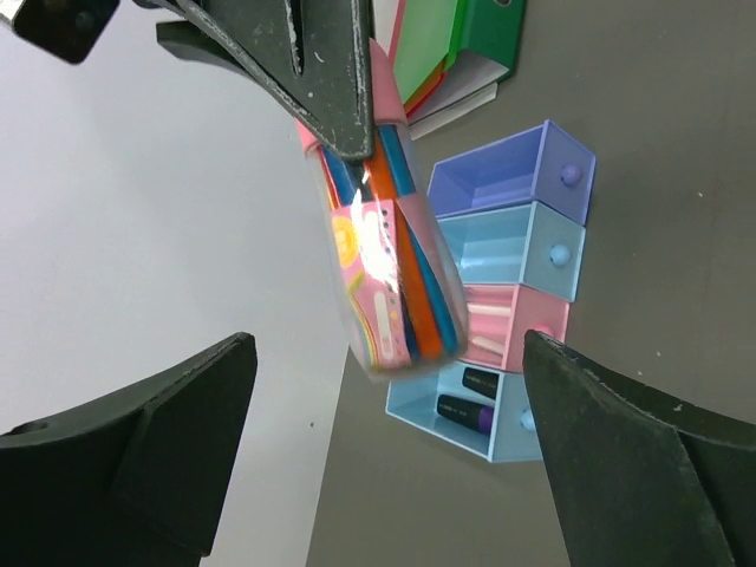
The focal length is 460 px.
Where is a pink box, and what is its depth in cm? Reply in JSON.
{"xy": [494, 310], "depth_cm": 49.7}
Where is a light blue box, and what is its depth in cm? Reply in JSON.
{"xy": [528, 245], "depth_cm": 39.7}
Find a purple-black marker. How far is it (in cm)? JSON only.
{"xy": [476, 416], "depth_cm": 47.5}
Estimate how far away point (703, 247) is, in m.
0.350
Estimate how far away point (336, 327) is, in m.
0.760
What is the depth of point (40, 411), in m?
0.547
